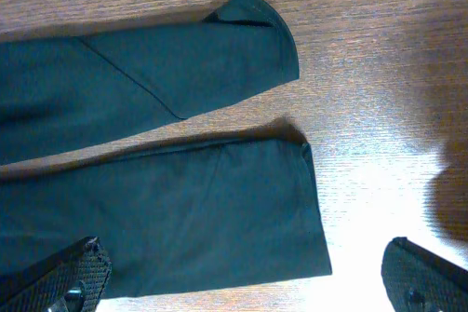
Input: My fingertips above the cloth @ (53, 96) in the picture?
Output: no
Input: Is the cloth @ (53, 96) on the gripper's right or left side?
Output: left
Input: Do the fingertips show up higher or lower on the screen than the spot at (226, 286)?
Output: higher
